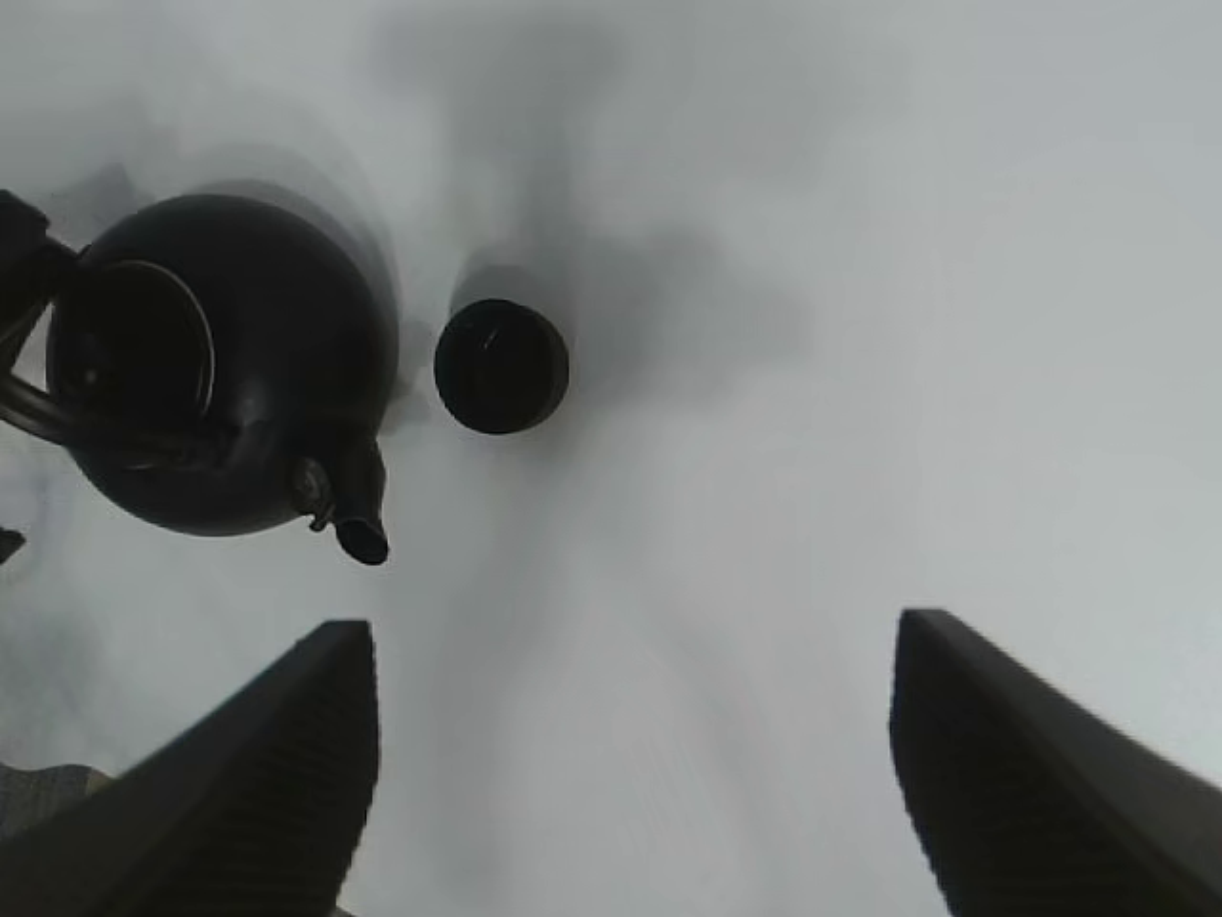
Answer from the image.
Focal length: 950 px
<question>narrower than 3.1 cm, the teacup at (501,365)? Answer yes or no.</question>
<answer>no</answer>
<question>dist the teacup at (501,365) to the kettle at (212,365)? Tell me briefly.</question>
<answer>Straight line: 10.7 cm.</answer>
